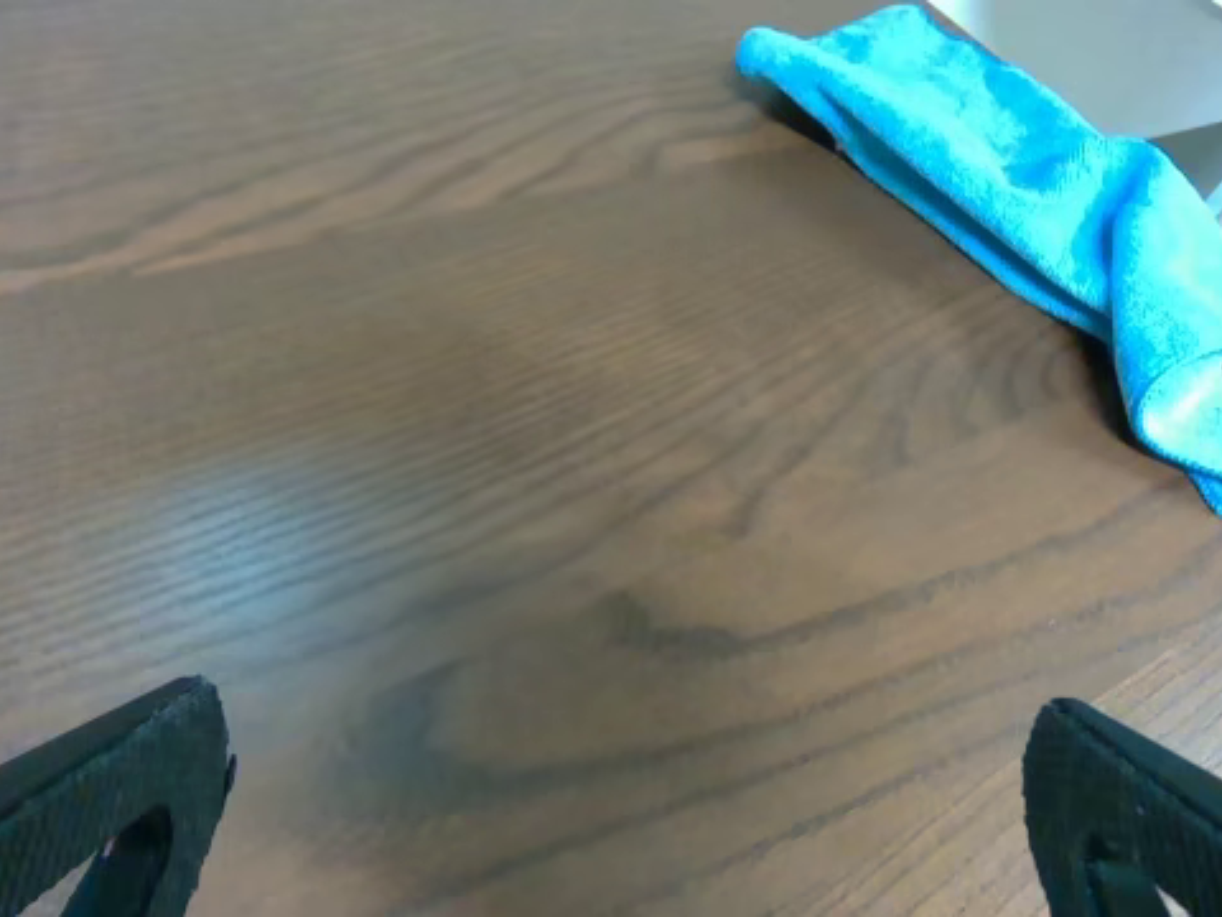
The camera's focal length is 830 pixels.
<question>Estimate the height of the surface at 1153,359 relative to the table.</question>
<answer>About 3.3 cm</answer>
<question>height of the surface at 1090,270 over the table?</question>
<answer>About 2.7 cm</answer>
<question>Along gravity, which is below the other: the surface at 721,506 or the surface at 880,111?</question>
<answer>The surface at 721,506</answer>
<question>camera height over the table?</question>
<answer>About 22.9 cm</answer>
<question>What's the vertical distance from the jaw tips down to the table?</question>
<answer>About 13.3 cm</answer>
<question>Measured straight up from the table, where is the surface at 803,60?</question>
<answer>About 3.9 cm</answer>
